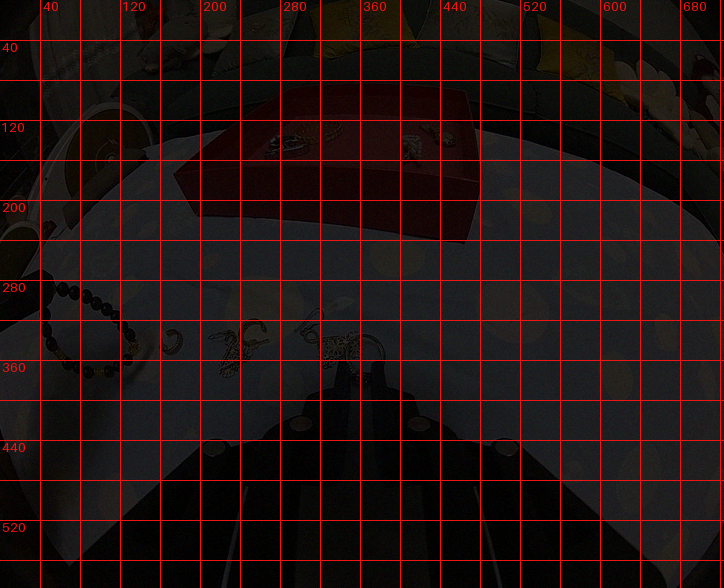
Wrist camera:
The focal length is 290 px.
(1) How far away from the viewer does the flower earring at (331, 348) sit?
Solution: 14.5 centimeters.
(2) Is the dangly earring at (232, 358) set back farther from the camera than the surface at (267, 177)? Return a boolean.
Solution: False
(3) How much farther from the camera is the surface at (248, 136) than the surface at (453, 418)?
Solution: 14.9 centimeters.
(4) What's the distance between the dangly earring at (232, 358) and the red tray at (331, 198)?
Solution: 11.7 centimeters.
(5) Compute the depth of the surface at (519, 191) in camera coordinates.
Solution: 21.6 centimeters.
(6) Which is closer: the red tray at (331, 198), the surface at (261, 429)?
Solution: The surface at (261, 429).
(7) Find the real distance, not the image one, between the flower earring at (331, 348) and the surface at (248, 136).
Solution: 26.5 centimeters.
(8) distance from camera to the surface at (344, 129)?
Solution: 30.5 centimeters.
